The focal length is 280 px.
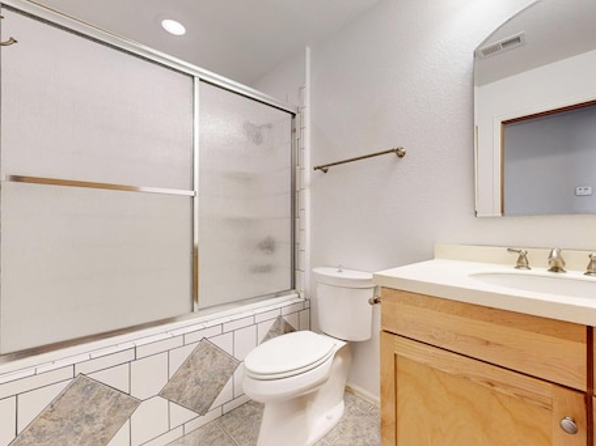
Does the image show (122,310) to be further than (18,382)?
Yes

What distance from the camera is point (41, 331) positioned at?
117 cm

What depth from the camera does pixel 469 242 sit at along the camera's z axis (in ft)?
3.57

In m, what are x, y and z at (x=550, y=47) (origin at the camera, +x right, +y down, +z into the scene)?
(0.92, -0.63, 0.90)

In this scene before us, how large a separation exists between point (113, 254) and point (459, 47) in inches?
67.9

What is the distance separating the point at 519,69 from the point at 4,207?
1.92 m

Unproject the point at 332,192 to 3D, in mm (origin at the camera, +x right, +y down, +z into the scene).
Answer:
(232, -184, 1723)

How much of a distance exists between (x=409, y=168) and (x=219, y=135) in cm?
103

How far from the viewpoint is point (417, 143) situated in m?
1.28

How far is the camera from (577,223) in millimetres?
823

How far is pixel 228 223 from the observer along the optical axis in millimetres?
1649

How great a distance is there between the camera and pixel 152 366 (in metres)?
1.31

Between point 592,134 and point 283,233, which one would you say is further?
point 283,233

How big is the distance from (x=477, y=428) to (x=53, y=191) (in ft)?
5.22

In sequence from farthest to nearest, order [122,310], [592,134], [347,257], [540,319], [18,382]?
1. [347,257]
2. [122,310]
3. [18,382]
4. [592,134]
5. [540,319]

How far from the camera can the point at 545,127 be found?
0.91m

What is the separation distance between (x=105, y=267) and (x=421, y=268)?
1.28 m

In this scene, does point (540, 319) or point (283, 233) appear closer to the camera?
point (540, 319)

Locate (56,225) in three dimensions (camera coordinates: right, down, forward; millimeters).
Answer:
(-889, 11, 1213)

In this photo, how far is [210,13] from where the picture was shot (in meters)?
1.67

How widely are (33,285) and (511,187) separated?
1.81m

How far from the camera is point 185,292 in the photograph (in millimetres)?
1487

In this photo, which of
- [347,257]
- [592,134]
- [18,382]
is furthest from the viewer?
[347,257]
